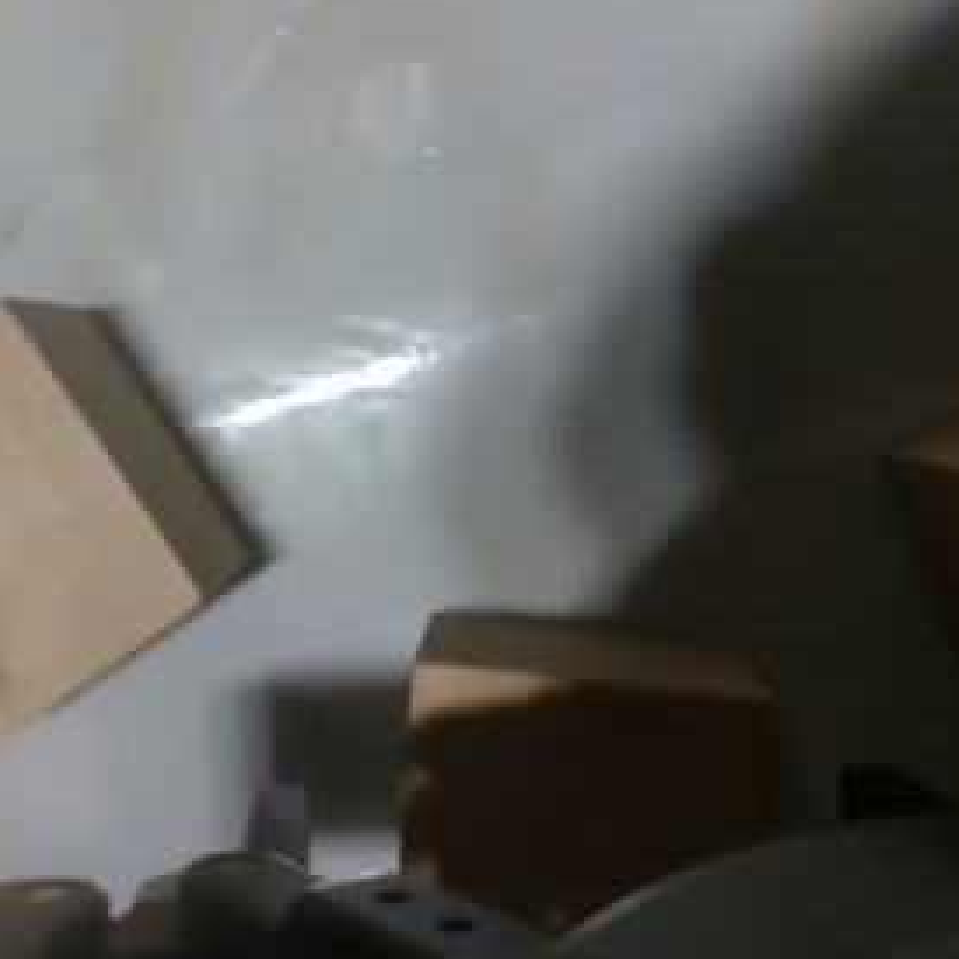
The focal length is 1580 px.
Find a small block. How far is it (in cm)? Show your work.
Position in the image: (593, 733)
Edge pixels: (412, 764), (775, 790)
Span in the image = sqrt((775 - 412)^2 + (790 - 764)^2) = 364 px
Real span ≈ 4.7 cm
Distance from the camera = focal length * real span / span in the image = 1580 * 4.7 / 364 = 20.4 cm
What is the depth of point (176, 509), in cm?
23.0
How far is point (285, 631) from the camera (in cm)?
26.3
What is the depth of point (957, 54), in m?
0.247
